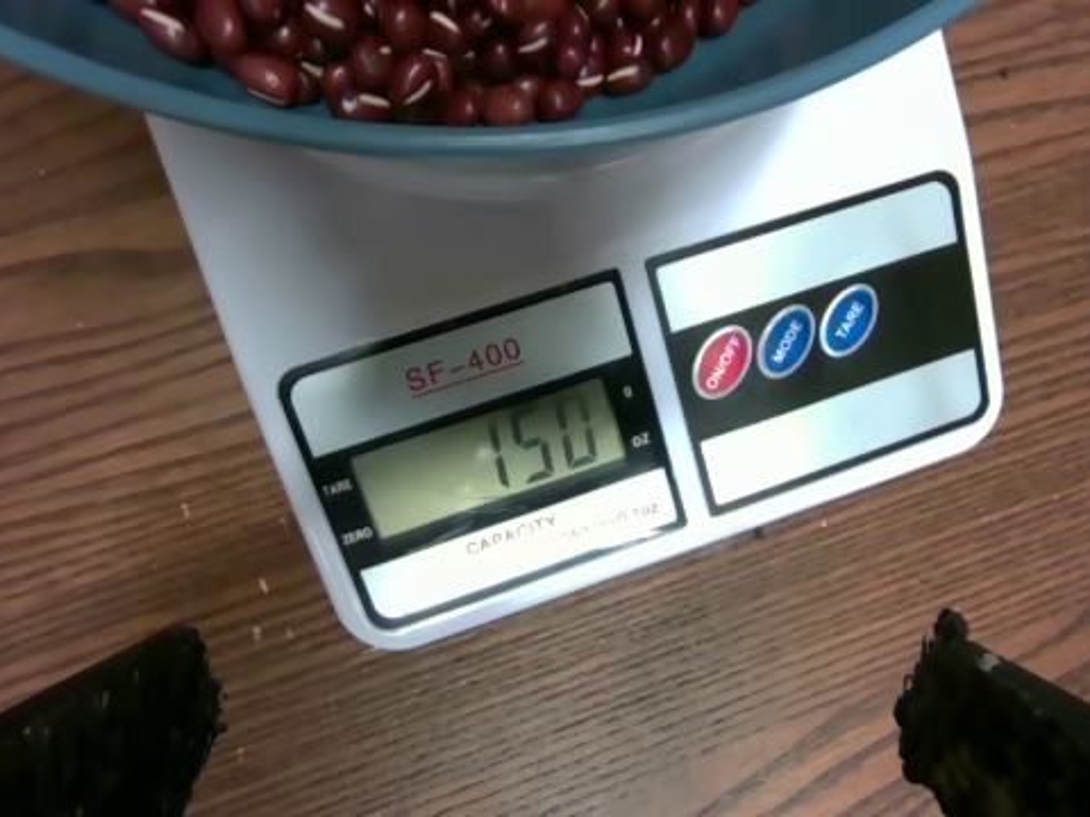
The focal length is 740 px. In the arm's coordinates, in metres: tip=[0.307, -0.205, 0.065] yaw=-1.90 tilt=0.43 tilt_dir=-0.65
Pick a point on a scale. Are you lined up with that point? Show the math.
Scale: at (591, 373)
Going straight down, the gripper lands at: (533, 559)
Gap right in the picture ≈ 0.011 m
Gap up in the picture ≈ 0.039 m
Picture right, in the arm's axes = (cos(yaw), sin(yaw)) = (cos(-1.90), sin(-1.90)) = (-0.323, -0.946)
Picture up, in the arm's axes = (-sin(yaw), cos(yaw)) = (0.946, -0.323)
Move = gap right * picture right + gap up * picture up = 0.011 * (-0.323, -0.946) + 0.039 * (0.946, -0.323) = (0.033, -0.023) m
Target = tip + move = (0.307, -0.205) + (0.033, -0.023) = (0.340, -0.228) m
Length of the move = sqrt(0.033^2 + (-0.023)^2) = 0.040 m
Lined up (within 0.02 m)? 0.040 >= 0.02, so no
